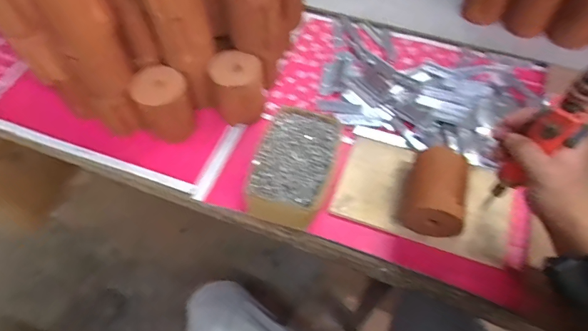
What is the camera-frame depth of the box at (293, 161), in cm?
61.4
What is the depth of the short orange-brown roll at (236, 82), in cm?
66.2
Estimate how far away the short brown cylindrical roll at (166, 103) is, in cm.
64.5
